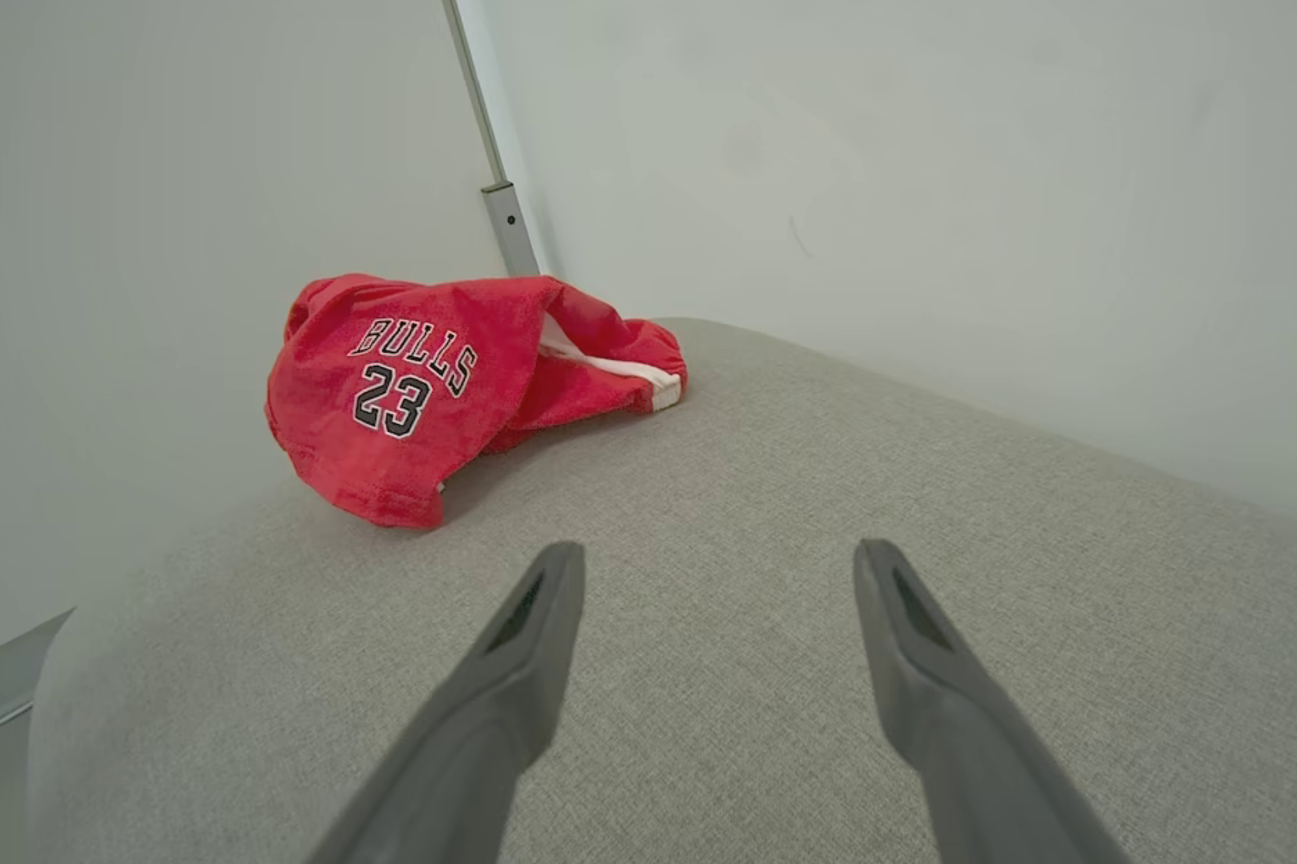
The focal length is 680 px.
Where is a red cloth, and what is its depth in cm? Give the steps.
Pixel: (418, 381)
Endpoints: (267, 399), (669, 405)
Size in pixels = sqrt((669 - 267)**2 + (405 - 399)**2) = 402 px
Actual size ~ 20.4 cm
Distance = focal length * actual size / size in pixels = 680 * 20.4 / 402 = 34.5 cm
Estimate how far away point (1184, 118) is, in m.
0.357
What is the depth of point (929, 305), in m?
0.539
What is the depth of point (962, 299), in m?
0.514
